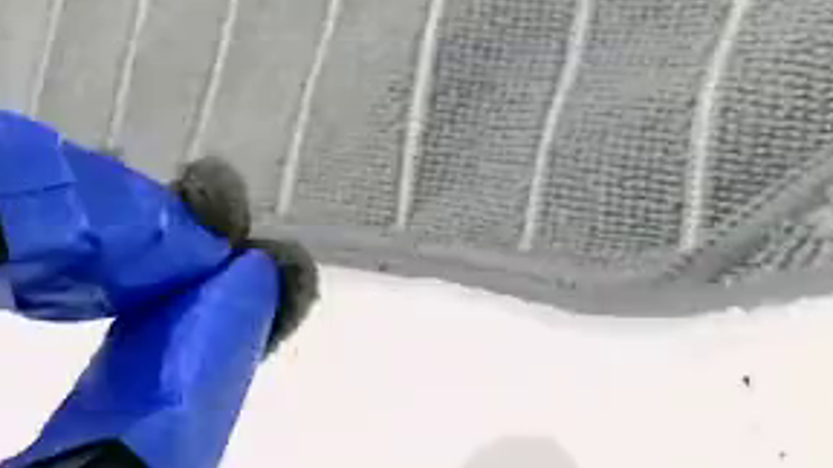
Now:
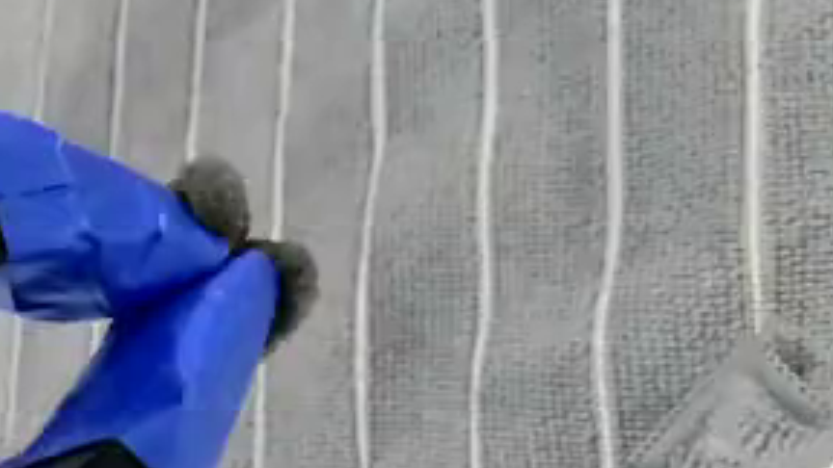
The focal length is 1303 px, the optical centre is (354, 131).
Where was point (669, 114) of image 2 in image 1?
out of view
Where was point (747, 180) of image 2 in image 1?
out of view
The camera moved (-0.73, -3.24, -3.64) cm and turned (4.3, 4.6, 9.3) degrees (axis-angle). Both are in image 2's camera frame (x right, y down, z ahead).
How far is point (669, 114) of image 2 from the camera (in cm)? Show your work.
In image 1: out of view, so can't triangulate
Estimated depth ≈ 21.5 cm
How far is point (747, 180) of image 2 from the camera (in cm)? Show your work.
In image 1: out of view, so can't triangulate
Estimated depth ≈ 20.3 cm
